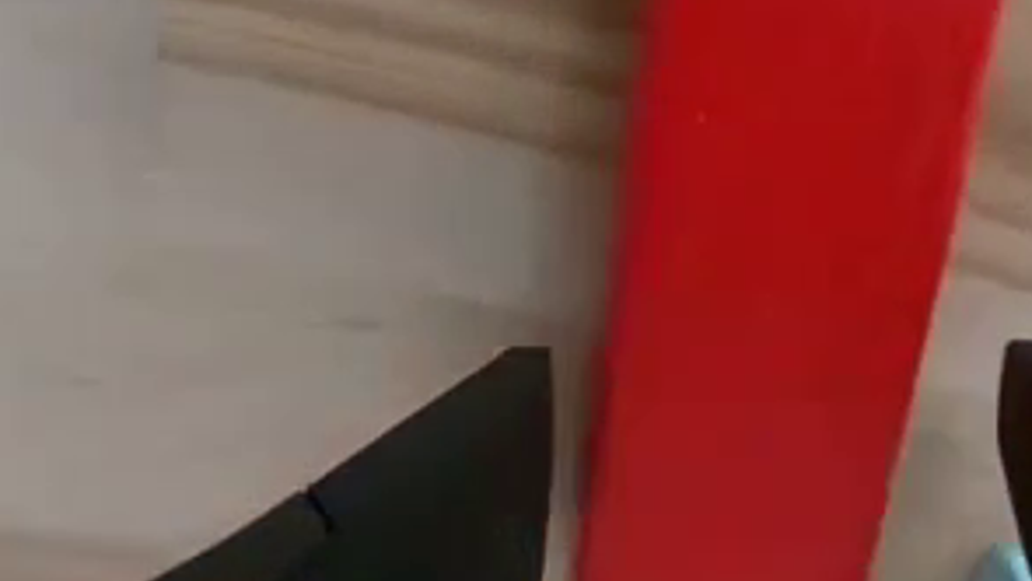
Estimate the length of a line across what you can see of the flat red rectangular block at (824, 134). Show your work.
Real size ≈ 2.9 cm
Edge pixels: (636, 103), (967, 159)
Size in pixels = √((967 − 636)² + (159 − 103)²) = 336 px
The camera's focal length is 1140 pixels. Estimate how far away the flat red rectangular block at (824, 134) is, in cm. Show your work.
Distance from the camera = focal length × real size / size in pixels = 1140 × 2.9 / 336 = 9.8 cm
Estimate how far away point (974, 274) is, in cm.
12.1
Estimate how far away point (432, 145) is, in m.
0.11
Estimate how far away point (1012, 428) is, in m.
0.10
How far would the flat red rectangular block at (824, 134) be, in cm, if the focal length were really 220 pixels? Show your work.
Distance from the camera = focal length × real size / size in pixels = 220 × 2.9 / 336 = 1.9 cm
